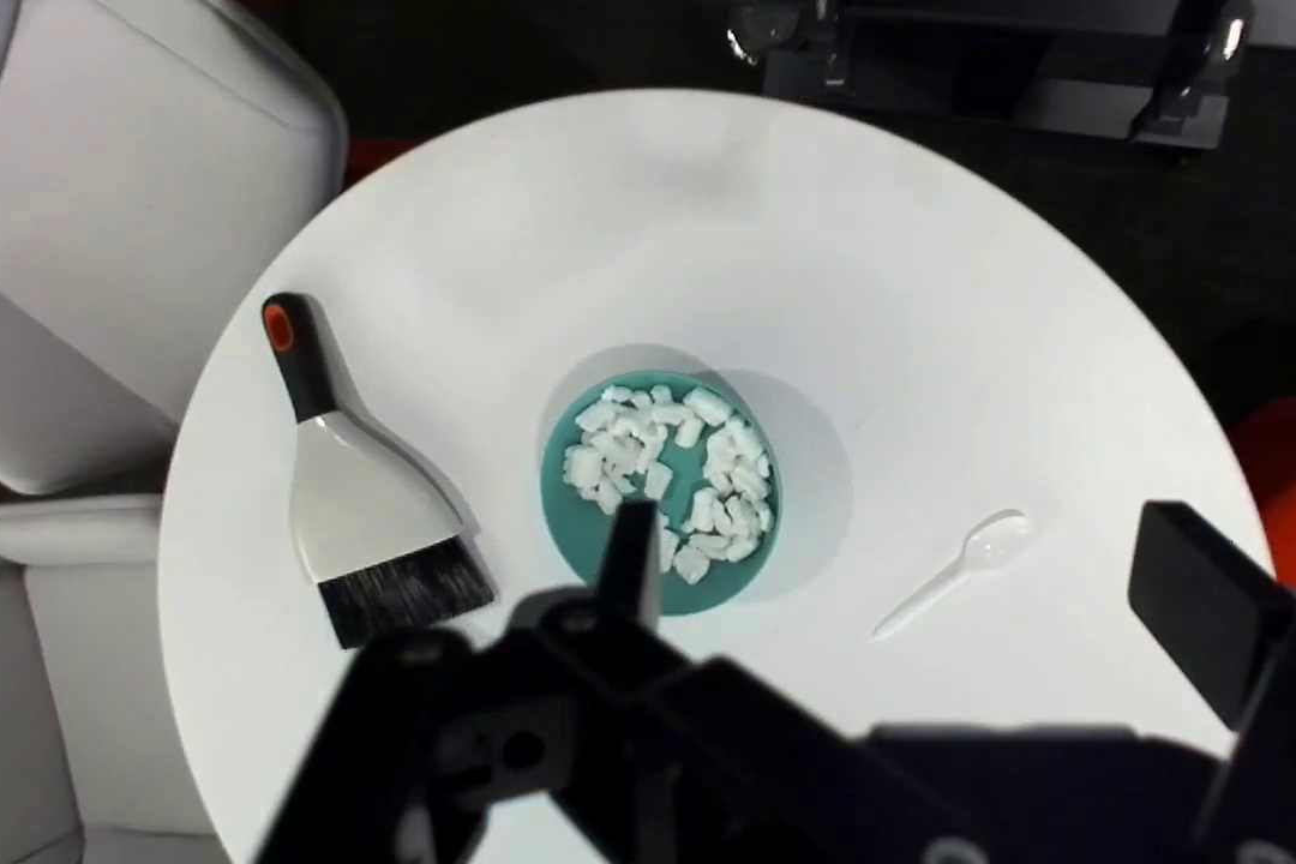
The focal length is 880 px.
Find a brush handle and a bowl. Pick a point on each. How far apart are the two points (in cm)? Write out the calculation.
Brush handle: pixel (286, 307), depth ≈ 67.7 cm
Bowl: pixel (580, 523), depth ≈ 68.0 cm
Offset across the image ≈ 28.0 cm
Depth offset = 68.0 − 67.7 = 0.3 cm
Straight-line distance = √(offset across the image² + depth offset²) = √(28.0² + 0.3²) = 28.0 cm
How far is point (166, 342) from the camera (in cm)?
109.9
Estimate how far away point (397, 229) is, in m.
0.669
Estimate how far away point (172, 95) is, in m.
1.035
